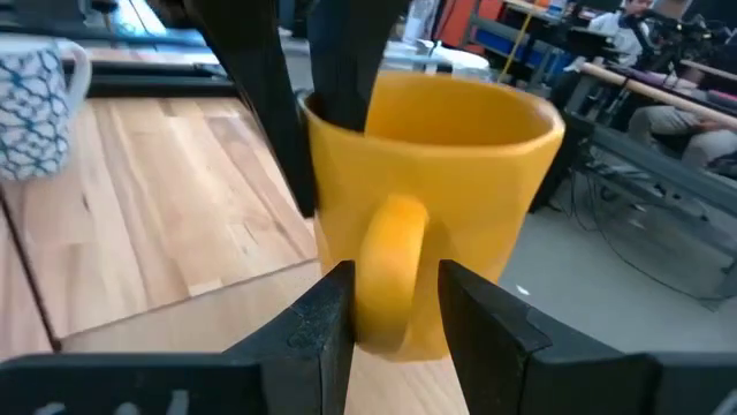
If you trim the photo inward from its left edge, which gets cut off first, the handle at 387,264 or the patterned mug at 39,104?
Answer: the patterned mug
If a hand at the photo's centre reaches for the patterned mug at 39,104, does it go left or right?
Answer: left
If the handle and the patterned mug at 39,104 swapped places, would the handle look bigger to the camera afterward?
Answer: no
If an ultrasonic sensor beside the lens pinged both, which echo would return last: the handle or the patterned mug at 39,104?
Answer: the patterned mug
